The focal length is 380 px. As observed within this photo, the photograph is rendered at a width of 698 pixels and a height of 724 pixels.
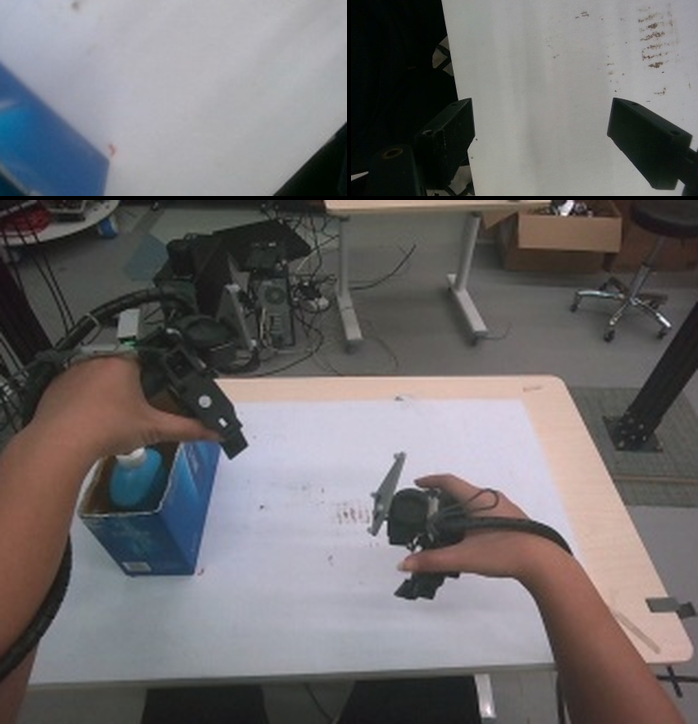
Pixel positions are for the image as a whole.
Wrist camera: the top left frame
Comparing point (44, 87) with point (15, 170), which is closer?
point (15, 170)

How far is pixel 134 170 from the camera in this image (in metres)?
0.361

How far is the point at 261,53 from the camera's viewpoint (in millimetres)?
362

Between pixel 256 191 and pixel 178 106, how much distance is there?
0.366ft

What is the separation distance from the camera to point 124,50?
344mm

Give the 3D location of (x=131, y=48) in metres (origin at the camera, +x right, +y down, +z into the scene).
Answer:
(-0.039, -0.045, 0.345)

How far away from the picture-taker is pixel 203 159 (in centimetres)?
36.8

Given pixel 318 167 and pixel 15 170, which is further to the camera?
pixel 318 167

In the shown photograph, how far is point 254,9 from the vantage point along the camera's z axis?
1.167ft

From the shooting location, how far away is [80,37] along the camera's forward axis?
33.8cm

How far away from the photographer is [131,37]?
344 mm

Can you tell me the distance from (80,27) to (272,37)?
0.173m

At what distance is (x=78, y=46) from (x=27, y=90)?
6.0cm

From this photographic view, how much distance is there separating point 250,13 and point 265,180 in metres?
0.157

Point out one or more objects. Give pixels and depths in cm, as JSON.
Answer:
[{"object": "box", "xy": [6, 129], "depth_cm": 22.3}]

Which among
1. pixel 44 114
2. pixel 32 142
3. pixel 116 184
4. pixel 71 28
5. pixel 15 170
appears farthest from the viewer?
pixel 116 184

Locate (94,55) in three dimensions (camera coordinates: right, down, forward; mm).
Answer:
(-73, -38, 341)

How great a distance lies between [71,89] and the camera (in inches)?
13.48
